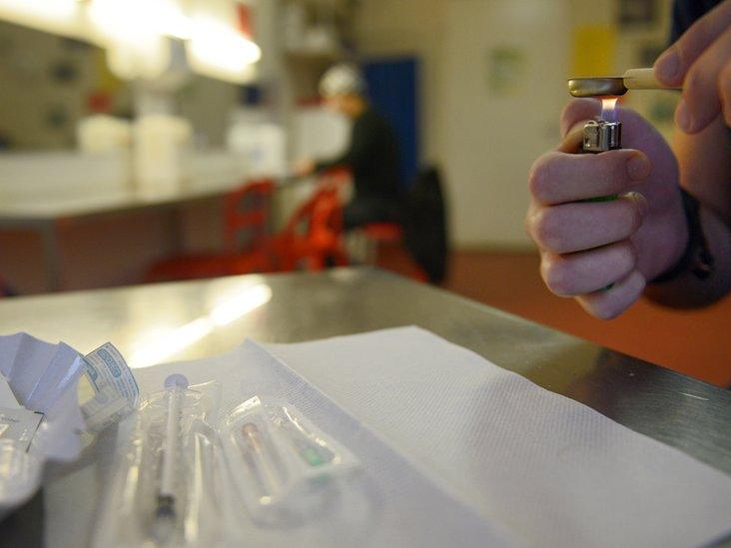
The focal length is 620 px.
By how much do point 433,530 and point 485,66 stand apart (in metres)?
5.31

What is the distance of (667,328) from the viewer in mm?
3004

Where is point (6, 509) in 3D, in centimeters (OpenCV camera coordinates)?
(-16, 11, 27)

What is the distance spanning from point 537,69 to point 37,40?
13.1 feet

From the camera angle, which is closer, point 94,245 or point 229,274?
point 229,274

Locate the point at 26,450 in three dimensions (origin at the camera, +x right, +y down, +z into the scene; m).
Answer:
(-0.19, 0.10, 0.33)

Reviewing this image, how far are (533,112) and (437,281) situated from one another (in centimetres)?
240

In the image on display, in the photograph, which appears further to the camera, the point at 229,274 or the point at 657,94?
the point at 657,94

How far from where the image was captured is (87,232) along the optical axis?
2397mm

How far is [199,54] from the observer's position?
3.36m

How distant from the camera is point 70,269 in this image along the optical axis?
7.56ft

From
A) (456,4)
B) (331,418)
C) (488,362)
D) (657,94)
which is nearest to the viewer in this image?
(331,418)

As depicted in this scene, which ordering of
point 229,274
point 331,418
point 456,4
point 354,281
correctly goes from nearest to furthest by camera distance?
1. point 331,418
2. point 354,281
3. point 229,274
4. point 456,4

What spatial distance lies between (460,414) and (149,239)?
2803 millimetres

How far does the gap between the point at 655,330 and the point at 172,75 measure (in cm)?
254

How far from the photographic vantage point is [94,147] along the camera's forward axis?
2.45 m

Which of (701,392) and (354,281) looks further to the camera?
(354,281)

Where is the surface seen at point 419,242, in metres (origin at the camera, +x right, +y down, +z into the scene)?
(0.29, -0.17, 3.34)

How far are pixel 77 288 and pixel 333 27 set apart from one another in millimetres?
3669

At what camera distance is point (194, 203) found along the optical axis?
2256 millimetres

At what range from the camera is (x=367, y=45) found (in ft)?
19.2

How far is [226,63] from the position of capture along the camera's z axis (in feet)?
12.2

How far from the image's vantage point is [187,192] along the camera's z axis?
7.62 feet
